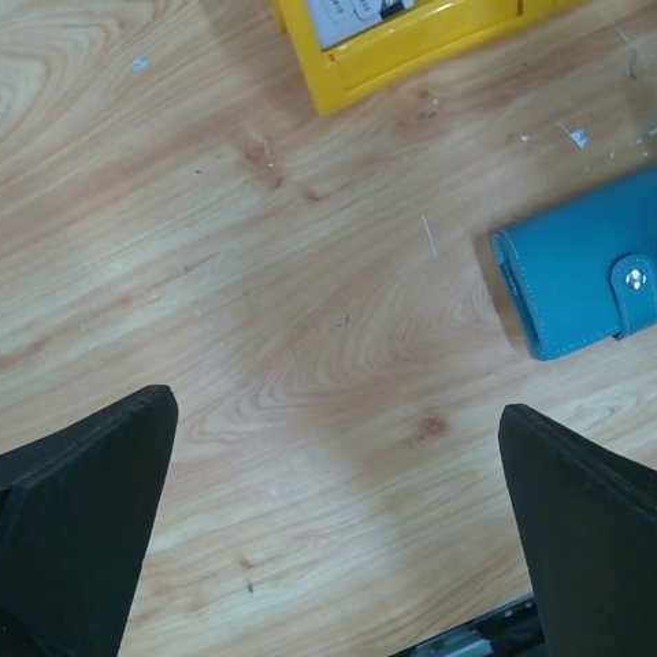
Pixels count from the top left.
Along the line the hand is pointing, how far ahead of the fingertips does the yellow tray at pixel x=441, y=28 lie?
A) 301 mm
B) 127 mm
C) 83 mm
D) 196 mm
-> D)
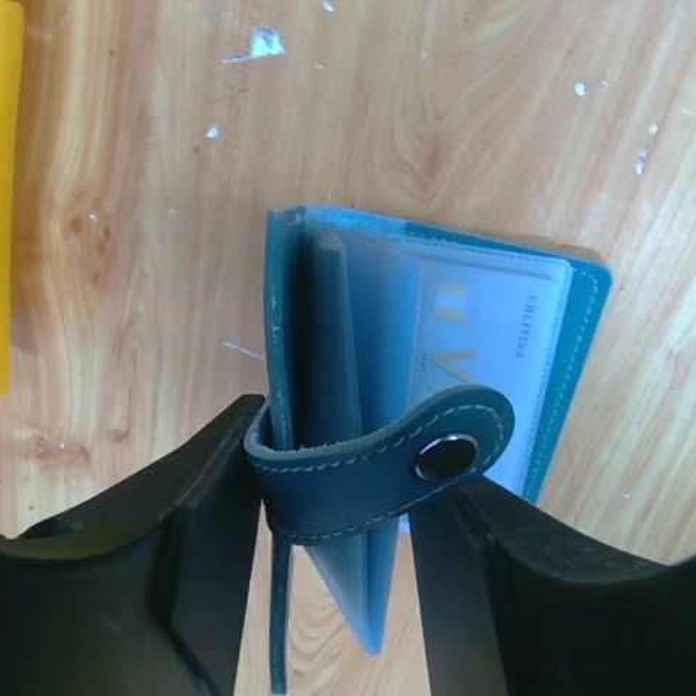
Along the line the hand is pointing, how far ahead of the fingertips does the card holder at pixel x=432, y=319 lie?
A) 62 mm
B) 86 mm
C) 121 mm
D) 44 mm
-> D)
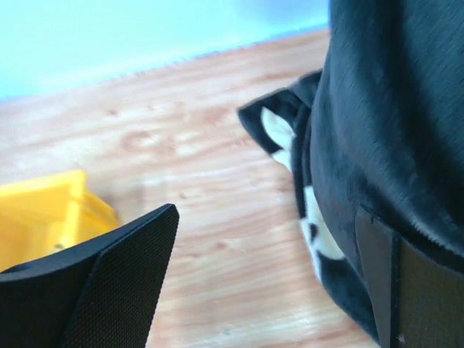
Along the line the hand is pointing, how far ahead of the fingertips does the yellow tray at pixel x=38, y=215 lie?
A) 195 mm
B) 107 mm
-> B)
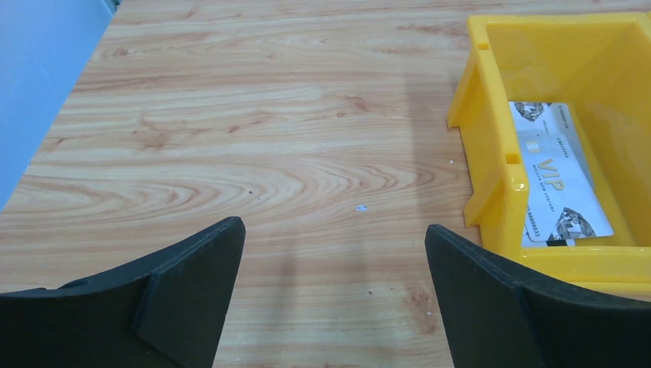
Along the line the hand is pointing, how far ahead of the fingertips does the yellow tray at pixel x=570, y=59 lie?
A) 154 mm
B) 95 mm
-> A)
